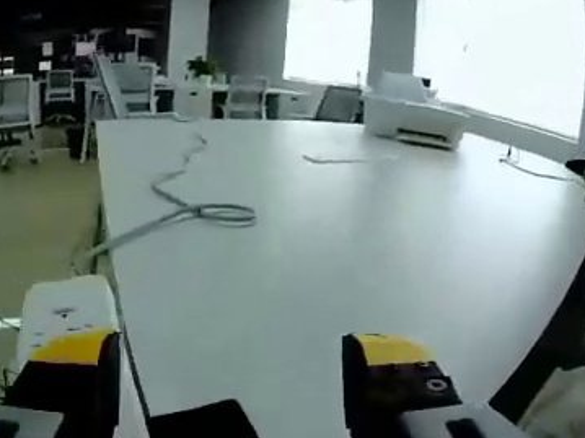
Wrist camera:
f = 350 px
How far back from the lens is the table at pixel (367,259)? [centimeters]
37.5 centimeters
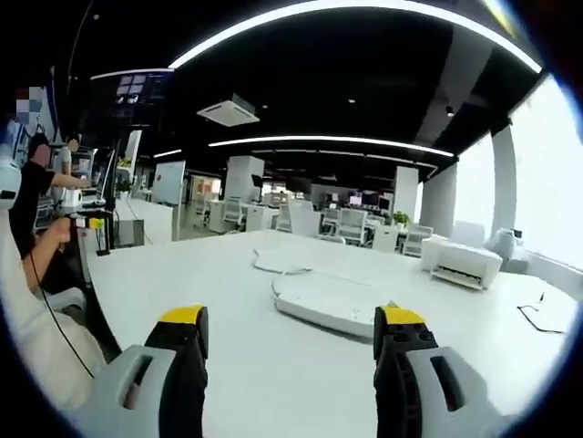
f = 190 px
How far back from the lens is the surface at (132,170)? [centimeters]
243.6 centimeters
